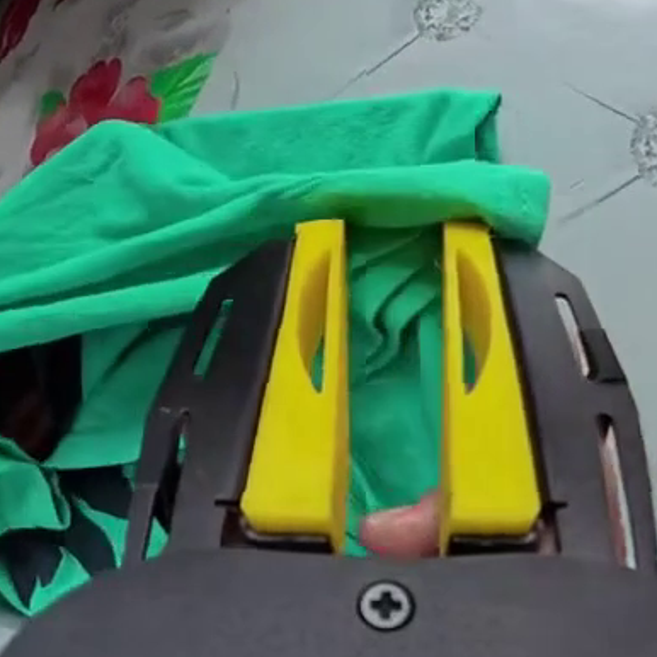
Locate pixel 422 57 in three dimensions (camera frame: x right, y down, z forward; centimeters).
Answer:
(4.3, -12.5, 19.4)

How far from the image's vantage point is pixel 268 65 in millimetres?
239

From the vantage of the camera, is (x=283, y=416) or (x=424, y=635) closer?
(x=424, y=635)

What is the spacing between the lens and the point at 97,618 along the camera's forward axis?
2.00 inches

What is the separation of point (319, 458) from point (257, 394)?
0.016 metres

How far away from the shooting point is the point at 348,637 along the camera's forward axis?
4.9cm

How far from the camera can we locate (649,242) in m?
0.153

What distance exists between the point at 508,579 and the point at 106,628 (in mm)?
48

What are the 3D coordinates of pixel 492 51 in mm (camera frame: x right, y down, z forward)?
(72, -120, 178)

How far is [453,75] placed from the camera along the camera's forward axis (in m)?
0.187

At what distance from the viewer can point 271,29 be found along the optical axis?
24.0 centimetres

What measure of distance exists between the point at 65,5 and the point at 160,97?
0.916 ft

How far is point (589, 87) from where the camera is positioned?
6.27 inches

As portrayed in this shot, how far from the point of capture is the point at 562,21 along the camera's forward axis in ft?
0.532

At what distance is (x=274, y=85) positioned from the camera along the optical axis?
23.5 cm

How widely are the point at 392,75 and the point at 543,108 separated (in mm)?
74

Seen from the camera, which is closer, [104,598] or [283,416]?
[104,598]

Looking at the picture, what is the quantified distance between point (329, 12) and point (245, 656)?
268mm

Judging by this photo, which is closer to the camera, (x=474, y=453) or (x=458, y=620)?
(x=458, y=620)

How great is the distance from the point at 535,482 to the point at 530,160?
0.149 m

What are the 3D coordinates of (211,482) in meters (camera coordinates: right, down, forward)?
(-0.018, 0.023, 0.070)
